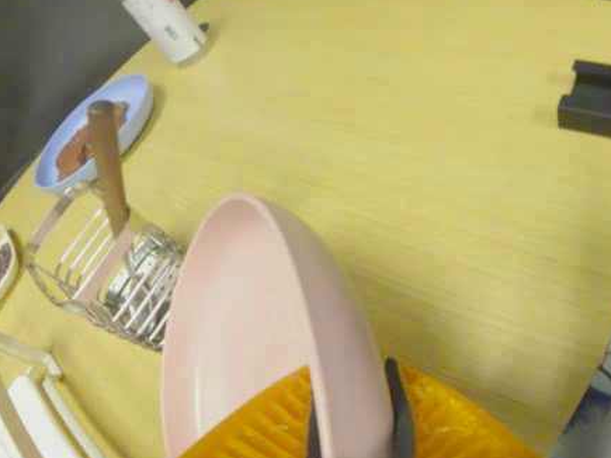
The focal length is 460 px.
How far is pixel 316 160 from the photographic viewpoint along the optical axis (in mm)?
362

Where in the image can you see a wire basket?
[117,281]

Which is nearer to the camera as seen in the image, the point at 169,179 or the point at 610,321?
the point at 610,321

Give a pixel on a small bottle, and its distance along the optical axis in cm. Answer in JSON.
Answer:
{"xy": [159, 9], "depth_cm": 50.4}

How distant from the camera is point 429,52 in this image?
381mm

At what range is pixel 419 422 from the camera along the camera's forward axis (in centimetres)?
10.2

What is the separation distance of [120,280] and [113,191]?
0.219 feet

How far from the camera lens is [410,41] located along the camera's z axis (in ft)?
1.325

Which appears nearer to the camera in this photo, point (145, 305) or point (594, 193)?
point (594, 193)

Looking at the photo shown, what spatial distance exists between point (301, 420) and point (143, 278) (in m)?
0.181

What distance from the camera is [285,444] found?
0.318ft

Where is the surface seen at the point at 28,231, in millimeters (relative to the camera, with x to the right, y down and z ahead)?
(-366, 11, 528)

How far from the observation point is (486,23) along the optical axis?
36.9 cm

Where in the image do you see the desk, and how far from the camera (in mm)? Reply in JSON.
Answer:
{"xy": [426, 134], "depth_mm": 325}

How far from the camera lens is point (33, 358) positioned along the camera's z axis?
0.352m

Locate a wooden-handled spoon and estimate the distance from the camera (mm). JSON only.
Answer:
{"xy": [107, 162], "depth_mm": 202}

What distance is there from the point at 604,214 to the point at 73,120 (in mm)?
682

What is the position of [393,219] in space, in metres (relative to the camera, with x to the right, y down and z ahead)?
(0.057, -0.006, 0.296)

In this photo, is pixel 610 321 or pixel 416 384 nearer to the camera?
pixel 416 384

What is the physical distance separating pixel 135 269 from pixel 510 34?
370mm

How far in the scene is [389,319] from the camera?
25.6cm
